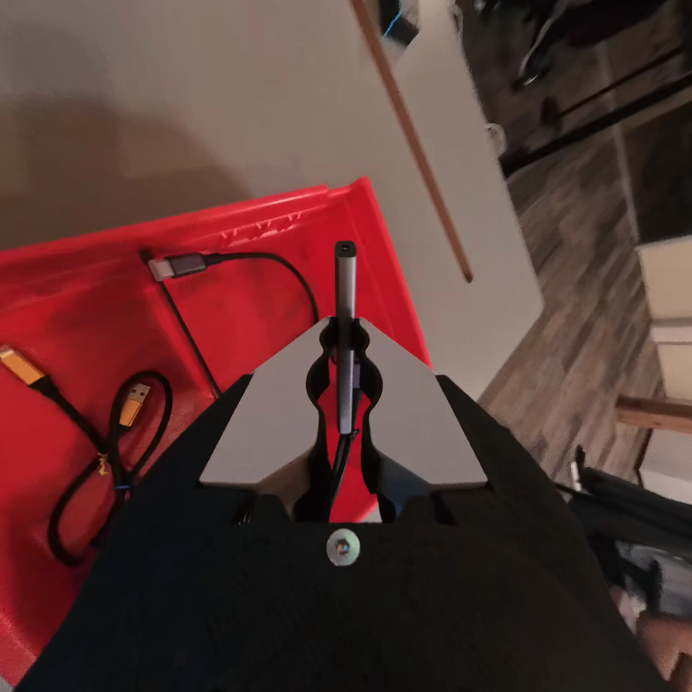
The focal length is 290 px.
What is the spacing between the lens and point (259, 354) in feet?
0.860

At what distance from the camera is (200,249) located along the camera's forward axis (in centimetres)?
18.3

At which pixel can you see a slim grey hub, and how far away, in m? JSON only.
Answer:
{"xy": [346, 287], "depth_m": 0.121}

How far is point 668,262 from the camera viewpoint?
2.879m

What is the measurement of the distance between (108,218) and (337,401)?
20.9 cm

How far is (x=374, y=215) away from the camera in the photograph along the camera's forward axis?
20.5 centimetres

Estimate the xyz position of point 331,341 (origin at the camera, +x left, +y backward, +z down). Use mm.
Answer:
(6, -129, -2)

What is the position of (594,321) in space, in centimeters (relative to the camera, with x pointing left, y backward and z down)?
(-207.2, -242.4, -20.3)

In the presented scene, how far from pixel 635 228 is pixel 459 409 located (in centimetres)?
420.3

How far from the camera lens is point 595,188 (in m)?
2.400

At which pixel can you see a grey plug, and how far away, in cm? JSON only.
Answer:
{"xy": [180, 266], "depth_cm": 15.6}

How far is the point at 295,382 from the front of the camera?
93 mm

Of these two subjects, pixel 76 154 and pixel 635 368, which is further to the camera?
pixel 635 368

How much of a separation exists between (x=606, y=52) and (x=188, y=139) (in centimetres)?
383.7

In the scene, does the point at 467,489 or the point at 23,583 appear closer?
the point at 467,489

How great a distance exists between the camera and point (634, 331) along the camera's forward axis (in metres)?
2.978

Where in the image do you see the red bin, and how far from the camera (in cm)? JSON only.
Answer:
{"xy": [243, 314], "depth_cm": 25.4}

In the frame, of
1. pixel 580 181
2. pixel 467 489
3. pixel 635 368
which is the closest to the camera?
pixel 467 489

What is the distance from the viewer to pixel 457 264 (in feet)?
1.344

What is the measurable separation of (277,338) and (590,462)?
318.0 cm
